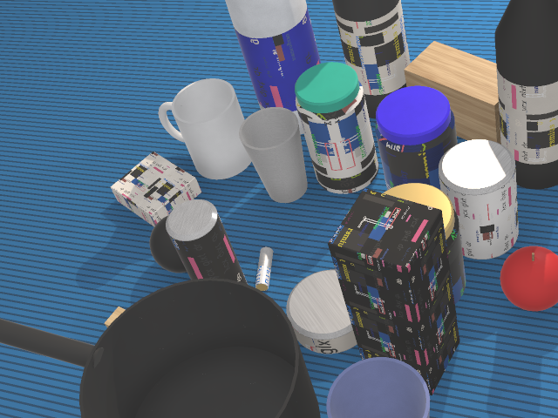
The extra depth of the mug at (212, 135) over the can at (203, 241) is 0.17 m.
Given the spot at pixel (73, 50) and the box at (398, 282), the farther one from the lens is the spot at pixel (73, 50).
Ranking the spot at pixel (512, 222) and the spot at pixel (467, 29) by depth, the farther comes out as the spot at pixel (467, 29).
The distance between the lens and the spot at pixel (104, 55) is 1.33 m.
